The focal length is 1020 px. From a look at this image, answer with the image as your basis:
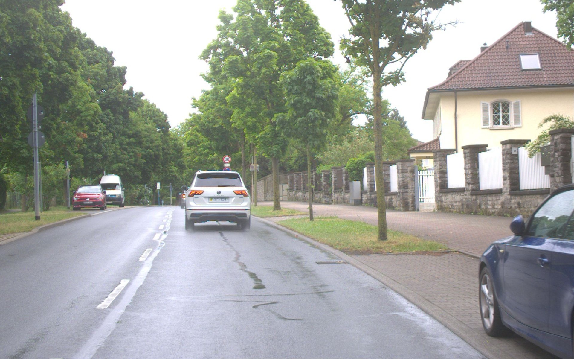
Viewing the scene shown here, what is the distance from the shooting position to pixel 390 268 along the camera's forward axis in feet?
50.9

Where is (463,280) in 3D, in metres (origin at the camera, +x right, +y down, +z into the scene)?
(2.39, 1.39, 13.71)

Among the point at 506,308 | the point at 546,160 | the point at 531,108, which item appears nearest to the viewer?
the point at 506,308

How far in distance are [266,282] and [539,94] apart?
157 ft

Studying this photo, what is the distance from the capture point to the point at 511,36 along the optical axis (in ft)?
204

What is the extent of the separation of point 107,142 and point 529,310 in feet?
208

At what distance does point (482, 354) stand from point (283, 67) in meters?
30.4

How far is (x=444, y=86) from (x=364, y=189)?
14.6m

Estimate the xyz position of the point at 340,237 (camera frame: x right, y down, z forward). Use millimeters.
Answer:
(1214, 1332, 22503)

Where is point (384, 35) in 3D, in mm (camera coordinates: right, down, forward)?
(1954, -2730, 20053)

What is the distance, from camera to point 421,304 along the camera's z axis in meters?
11.5

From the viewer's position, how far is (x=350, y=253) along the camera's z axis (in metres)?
18.8

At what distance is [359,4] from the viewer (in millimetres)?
19652

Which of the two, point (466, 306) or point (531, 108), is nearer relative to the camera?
point (466, 306)

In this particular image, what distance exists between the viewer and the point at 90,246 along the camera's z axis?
2067 centimetres

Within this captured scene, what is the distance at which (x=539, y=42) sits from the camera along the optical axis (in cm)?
6180

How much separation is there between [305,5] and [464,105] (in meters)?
21.4

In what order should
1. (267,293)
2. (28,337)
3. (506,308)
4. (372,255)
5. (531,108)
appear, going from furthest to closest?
(531,108) > (372,255) > (267,293) > (28,337) > (506,308)

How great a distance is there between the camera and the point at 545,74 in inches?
2333

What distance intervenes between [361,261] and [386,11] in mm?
5626

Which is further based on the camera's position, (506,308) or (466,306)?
(466,306)

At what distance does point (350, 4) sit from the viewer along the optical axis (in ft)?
63.9

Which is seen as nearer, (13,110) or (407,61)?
(407,61)
